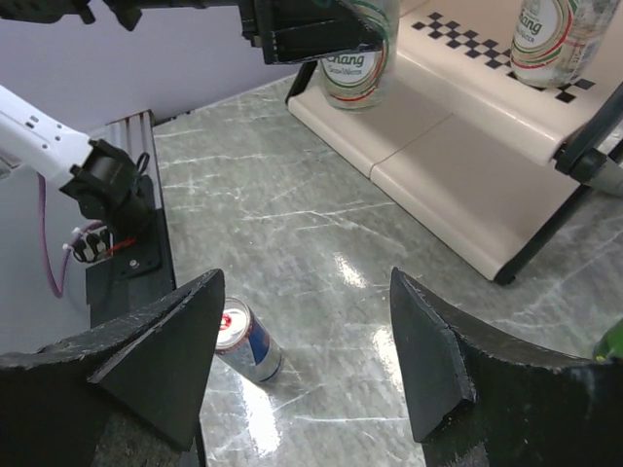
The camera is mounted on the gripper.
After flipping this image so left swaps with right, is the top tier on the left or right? left
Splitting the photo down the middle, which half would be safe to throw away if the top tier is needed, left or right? left
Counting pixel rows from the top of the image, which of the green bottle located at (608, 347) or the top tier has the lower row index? the top tier
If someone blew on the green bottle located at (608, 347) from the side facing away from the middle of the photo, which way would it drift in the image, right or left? left
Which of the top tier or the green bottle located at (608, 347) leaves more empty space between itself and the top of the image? the green bottle
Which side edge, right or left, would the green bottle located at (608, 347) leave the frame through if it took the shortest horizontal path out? right
